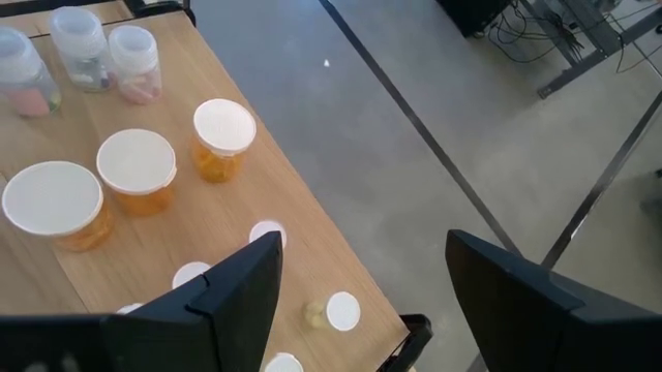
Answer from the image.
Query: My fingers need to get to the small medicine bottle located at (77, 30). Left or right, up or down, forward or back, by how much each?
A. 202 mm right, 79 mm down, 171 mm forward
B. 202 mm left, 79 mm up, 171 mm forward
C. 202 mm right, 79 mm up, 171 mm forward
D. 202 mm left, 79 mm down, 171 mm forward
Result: B. 202 mm left, 79 mm up, 171 mm forward
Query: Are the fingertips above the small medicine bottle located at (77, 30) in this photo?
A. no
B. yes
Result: A. no
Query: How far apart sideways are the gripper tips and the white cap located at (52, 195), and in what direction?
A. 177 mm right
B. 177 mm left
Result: B. 177 mm left
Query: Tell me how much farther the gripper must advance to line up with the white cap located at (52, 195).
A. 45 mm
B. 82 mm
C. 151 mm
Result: B. 82 mm
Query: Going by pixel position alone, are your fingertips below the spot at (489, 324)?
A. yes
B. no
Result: B. no
